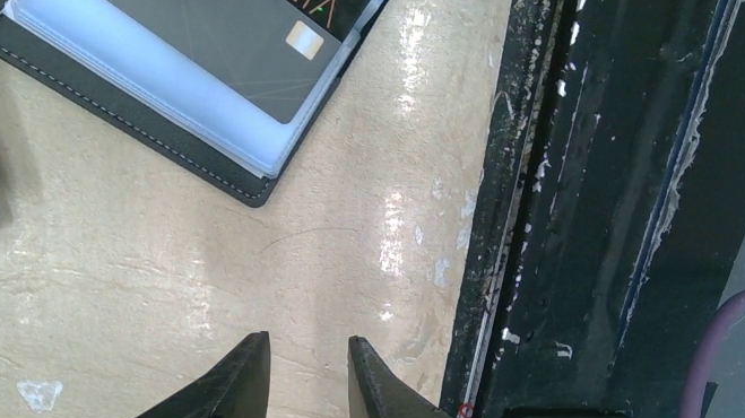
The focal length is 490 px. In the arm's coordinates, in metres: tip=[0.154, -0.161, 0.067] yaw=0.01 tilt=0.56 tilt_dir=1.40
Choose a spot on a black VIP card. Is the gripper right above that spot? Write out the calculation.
Black VIP card: pixel (250, 37)
Spot straight below the gripper: (296, 281)
Offset right in the image ≈ -0.016 m
Offset up in the image ≈ 0.092 m
Image right, in the arm's axes = (cos(yaw), sin(yaw)) = (cos(0.01), sin(0.01)) = (1.000, 0.010)
Image up, in the arm's axes = (-sin(yaw), cos(yaw)) = (-0.010, 1.000)
Move = offset right × image right + offset up × image up = -0.016 × (1.000, 0.010) + 0.092 × (-0.010, 1.000) = (-0.017, 0.092) m
New position = tip + move = (0.154, -0.161) + (-0.017, 0.092) = (0.137, -0.069) m
Length of the move = √((-0.017)² + 0.092²) = 0.094 m
Lined up (within 0.02 m)? 0.094 ≥ 0.02, so no
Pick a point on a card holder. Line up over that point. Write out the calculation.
Card holder: pixel (67, 35)
Spot straight below the gripper: (296, 281)
Offset right in the image ≈ -0.073 m
Offset up in the image ≈ 0.091 m
Image right, in the arm's axes = (cos(yaw), sin(yaw)) = (cos(0.01), sin(0.01)) = (1.000, 0.010)
Image up, in the arm's axes = (-sin(yaw), cos(yaw)) = (-0.010, 1.000)
Move = offset right × image right + offset up × image up = -0.073 × (1.000, 0.010) + 0.091 × (-0.010, 1.000) = (-0.074, 0.090) m
New position = tip + move = (0.154, -0.161) + (-0.074, 0.090) = (0.080, -0.071) m
Length of the move = √((-0.074)² + 0.090²) = 0.117 m
Lined up before the move (within 0.02 m)? 0.117 ≥ 0.02, so no
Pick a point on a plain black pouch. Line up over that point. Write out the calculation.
Plain black pouch: pixel (10, 41)
Spot straight below the gripper: (296, 281)
Offset right in the image ≈ -0.089 m
Offset up in the image ≈ 0.089 m
Image right, in the arm's axes = (cos(yaw), sin(yaw)) = (cos(0.01), sin(0.01)) = (1.000, 0.010)
Image up, in the arm's axes = (-sin(yaw), cos(yaw)) = (-0.010, 1.000)
Move = offset right × image right + offset up × image up = -0.089 × (1.000, 0.010) + 0.089 × (-0.010, 1.000) = (-0.090, 0.088) m
New position = tip + move = (0.154, -0.161) + (-0.090, 0.088) = (0.064, -0.073) m
Length of the move = √((-0.090)² + 0.088²) = 0.126 m
Lined up before the move (within 0.02 m)? 0.126 ≥ 0.02, so no
